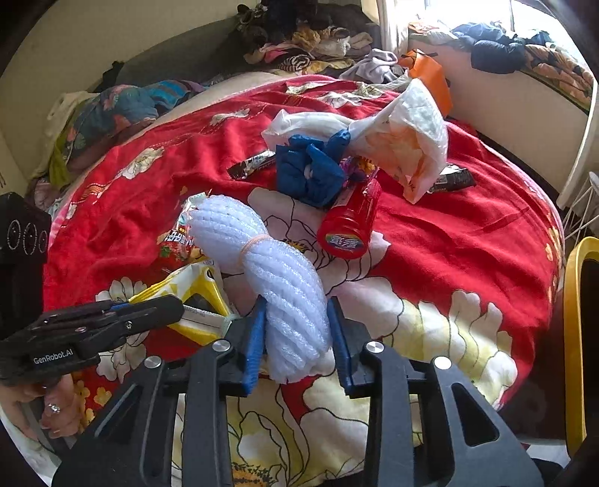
The range from the camera to the spot at (319,182) is 7.0 in.
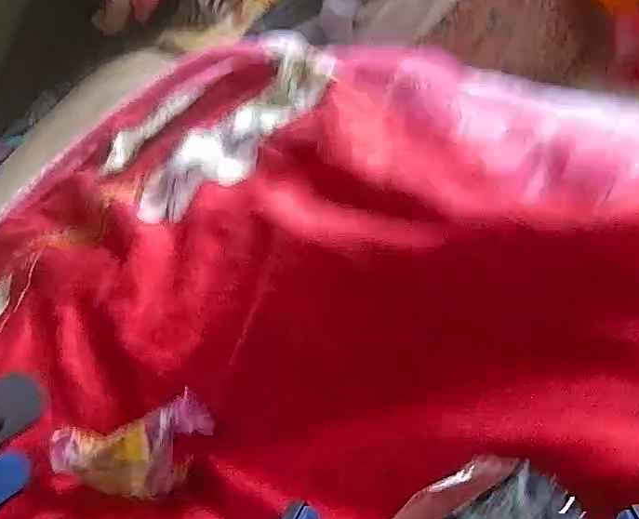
The range from the camera to the spot at (297,329) is 7.0 in.
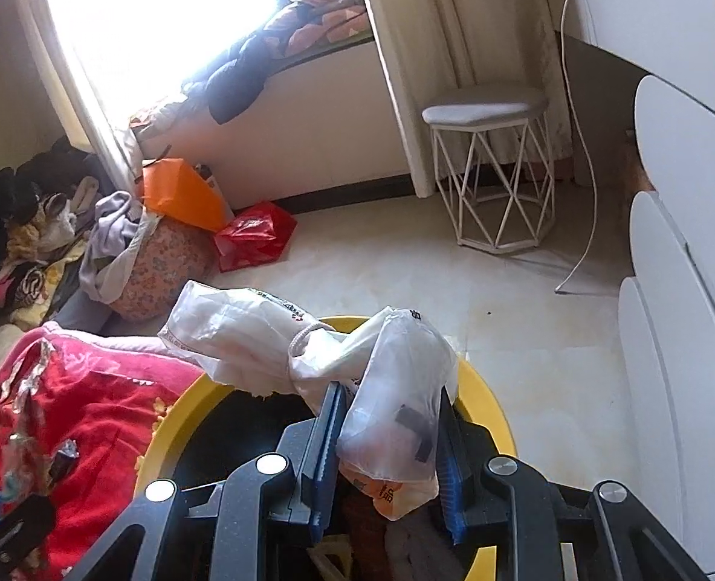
The range from the camera to the spot at (116,285) is 51.5 in.
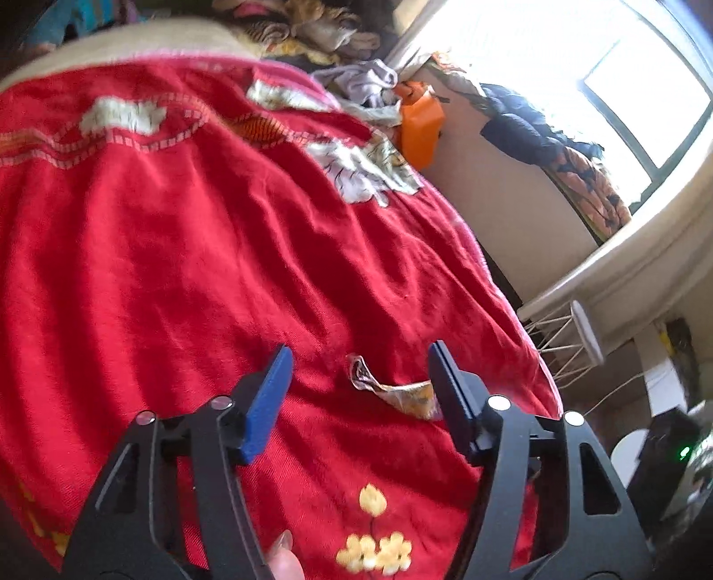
The range from the camera to the spot at (354,359) is 5.3 in.
